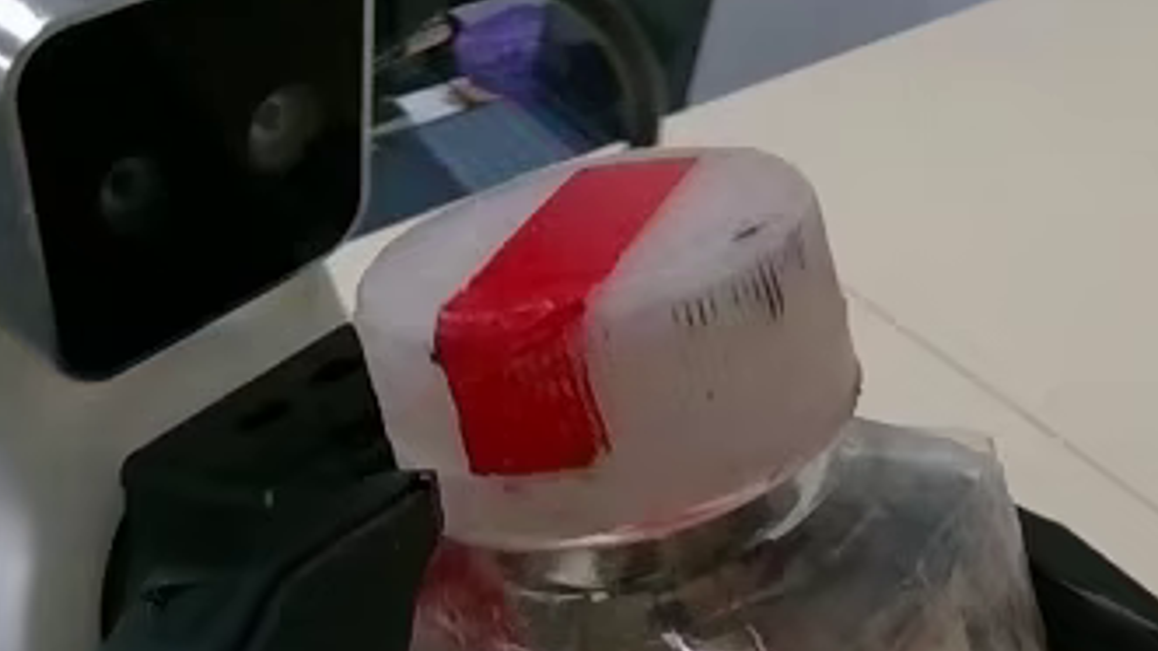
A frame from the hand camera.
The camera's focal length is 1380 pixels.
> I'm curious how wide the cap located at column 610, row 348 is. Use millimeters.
39 millimeters
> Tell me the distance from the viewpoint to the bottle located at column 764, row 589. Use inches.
4.4 inches
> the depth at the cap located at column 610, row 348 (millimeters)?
105 millimeters
